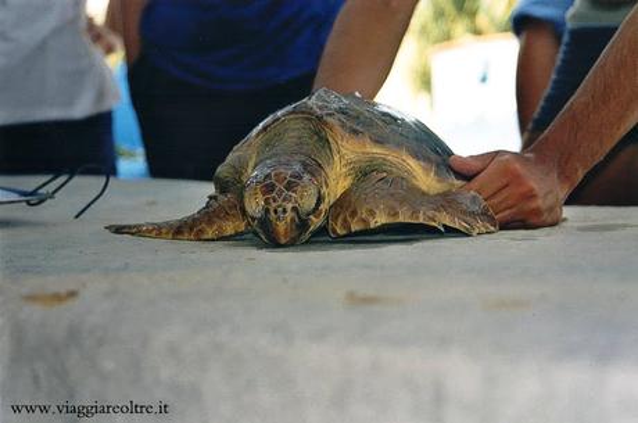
1. How far is the sea turtle at column 329, row 178 away from the spot at pixel column 414, row 214? (in feet) Digits only.
0.4
2. closest to cam between the spot at pixel column 185, row 108 and the sea turtle at column 329, row 178?
sea turtle at column 329, row 178
3. is the camera less than 4 feet away from the spot at pixel column 228, row 78
True or false?
False
4. Need depth of the spot at pixel column 558, row 162 from the camera. (in feet) Digits only.
5.9
5. quick q: the spot at pixel column 414, row 214 under 3 feet from the cam? True or false?
False
6. Distance, the spot at pixel column 185, row 108 to the spot at pixel column 228, row 78? (in feet) Digits only.
0.3
